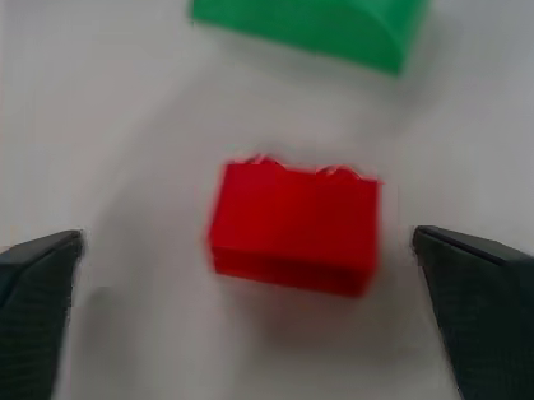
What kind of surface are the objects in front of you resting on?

They are resting on a plain, smooth, whitish-grey surface.

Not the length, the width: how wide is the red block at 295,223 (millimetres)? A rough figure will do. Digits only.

31

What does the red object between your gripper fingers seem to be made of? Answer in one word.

Plastic

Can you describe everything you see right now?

I see a red block with bumps along its far edge, sitting on a pale surface between the two dark fingers of my gripper. Part of a green object shows at the top of the view. The picture is somewhat blurry.

